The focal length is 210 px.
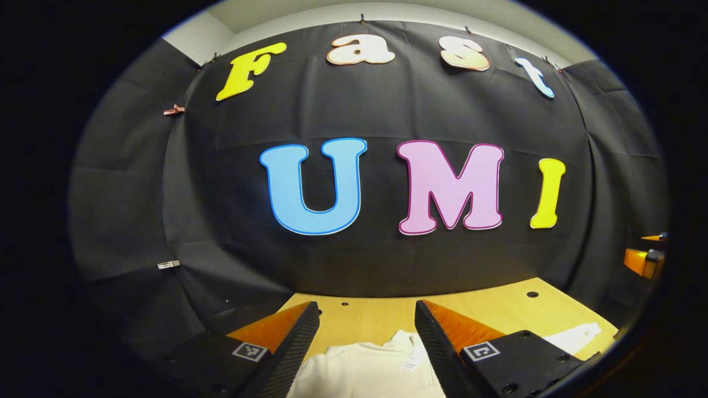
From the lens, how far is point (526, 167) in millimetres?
511

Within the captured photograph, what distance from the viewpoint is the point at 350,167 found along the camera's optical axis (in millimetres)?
580

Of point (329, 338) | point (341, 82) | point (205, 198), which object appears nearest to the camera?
point (329, 338)

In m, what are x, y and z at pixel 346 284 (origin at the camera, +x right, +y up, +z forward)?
(-0.030, -0.352, 0.676)

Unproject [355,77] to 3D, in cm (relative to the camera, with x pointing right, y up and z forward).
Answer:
(-0.2, 46.1, 56.1)

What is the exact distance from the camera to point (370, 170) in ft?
1.911

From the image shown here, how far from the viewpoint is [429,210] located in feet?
1.855

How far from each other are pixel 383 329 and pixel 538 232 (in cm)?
69.8

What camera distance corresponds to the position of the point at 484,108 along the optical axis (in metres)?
0.520

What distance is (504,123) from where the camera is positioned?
511 millimetres

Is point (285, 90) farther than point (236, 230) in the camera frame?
No

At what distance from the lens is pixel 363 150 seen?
22.64 inches

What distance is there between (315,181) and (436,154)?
1.220 feet

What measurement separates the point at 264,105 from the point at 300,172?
32.2cm

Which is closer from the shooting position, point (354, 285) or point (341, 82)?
point (341, 82)

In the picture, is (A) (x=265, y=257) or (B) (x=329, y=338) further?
(A) (x=265, y=257)

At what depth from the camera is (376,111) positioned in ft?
1.861

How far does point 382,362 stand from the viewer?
12.68 inches

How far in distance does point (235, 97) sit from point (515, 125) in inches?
41.24

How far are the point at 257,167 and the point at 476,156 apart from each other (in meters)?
0.705

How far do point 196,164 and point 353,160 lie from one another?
647mm

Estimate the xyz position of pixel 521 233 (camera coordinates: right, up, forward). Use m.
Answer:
(0.603, -0.127, 0.531)

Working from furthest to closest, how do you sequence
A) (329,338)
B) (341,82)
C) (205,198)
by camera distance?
(205,198) > (341,82) > (329,338)
